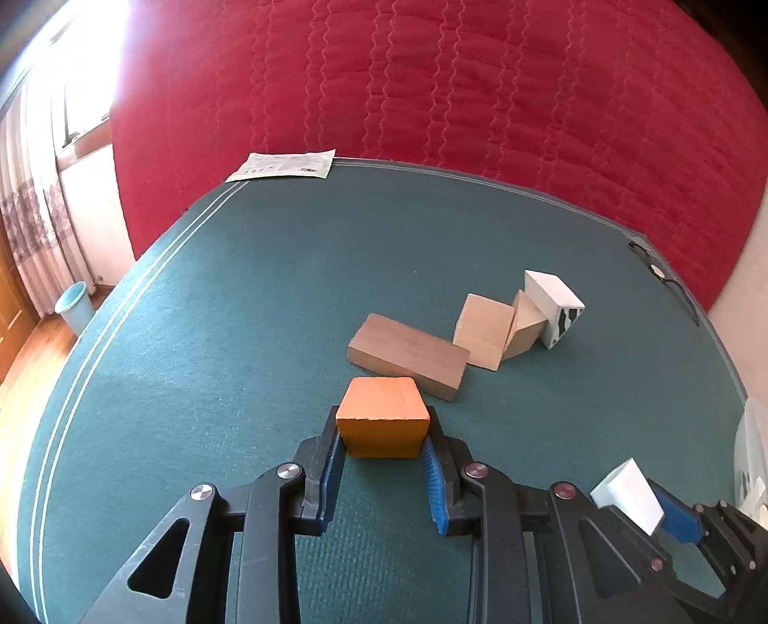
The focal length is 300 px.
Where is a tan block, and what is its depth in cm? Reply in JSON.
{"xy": [484, 323], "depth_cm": 16.3}
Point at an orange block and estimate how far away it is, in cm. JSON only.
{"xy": [382, 416], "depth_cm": 9.2}
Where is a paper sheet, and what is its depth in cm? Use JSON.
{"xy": [313, 163], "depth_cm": 35.8}
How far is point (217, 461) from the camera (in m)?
0.12
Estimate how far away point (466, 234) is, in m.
0.27
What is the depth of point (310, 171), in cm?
34.1
